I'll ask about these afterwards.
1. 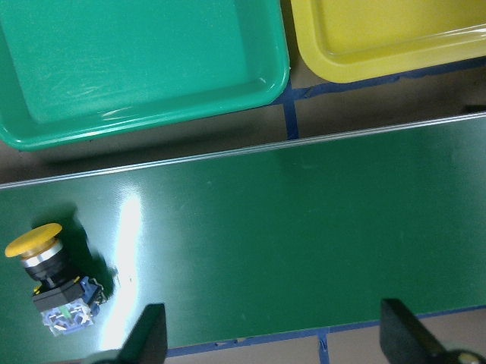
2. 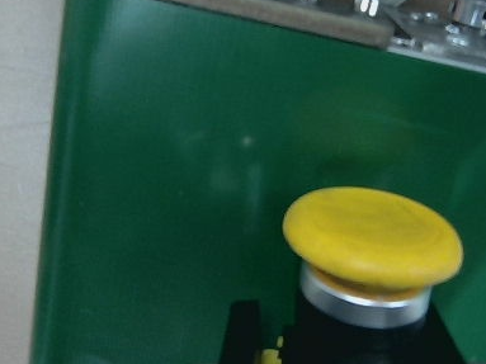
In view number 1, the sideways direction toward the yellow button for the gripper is left.
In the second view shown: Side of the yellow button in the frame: right.
